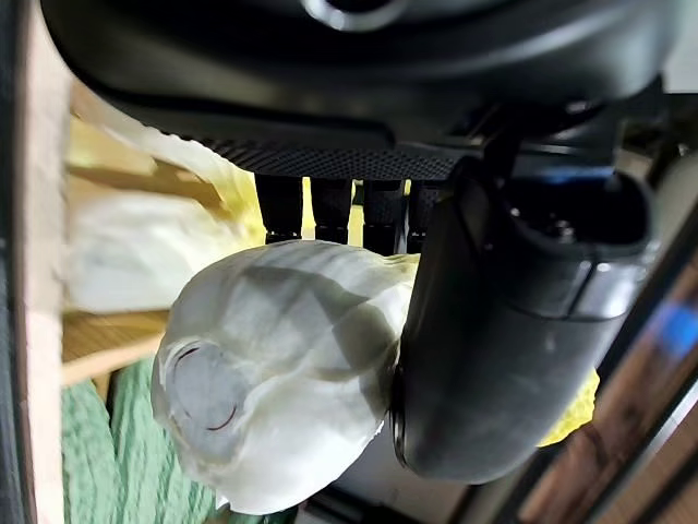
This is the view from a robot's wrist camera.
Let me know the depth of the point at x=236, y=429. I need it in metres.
0.07 m
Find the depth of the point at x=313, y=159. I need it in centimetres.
8 cm
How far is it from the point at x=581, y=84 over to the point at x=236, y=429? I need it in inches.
3 in
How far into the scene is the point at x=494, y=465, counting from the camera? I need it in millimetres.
81 mm
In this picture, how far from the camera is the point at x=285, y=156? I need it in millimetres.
78 mm
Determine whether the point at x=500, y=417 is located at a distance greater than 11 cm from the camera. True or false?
False
